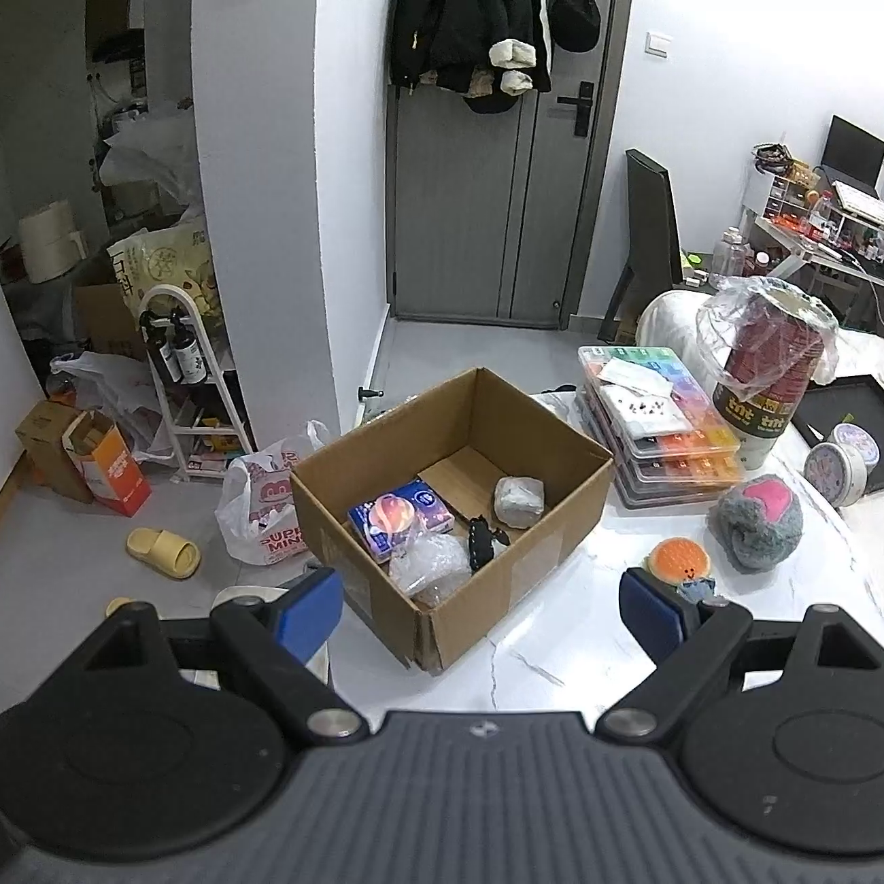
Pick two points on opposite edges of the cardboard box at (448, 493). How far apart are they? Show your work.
Physical size ≈ 17.9 cm
Edge pixels: (380, 416), (531, 587)
Apparent size = √((531 - 380)² + (587 - 416)²) = 228 px
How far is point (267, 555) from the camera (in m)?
1.110
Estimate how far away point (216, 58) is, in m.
0.603
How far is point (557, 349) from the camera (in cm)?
198.0
